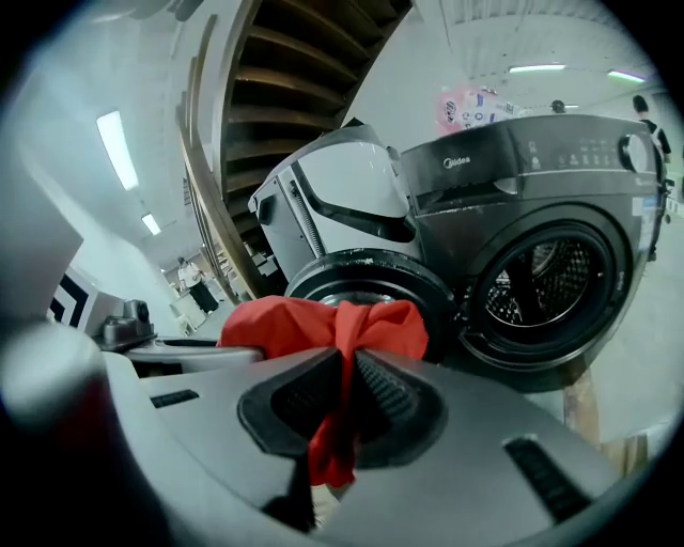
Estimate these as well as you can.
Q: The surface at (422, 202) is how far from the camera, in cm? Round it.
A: About 29 centimetres from the camera.
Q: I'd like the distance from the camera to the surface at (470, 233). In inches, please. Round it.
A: Estimated at 10 inches.
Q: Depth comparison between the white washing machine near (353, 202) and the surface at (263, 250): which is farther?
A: The surface at (263, 250), by depth.
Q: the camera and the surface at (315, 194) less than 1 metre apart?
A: Yes
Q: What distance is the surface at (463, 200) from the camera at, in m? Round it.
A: Somewhere near 0.24 metres.
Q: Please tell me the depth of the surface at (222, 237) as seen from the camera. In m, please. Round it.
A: Somewhere near 1.06 metres.
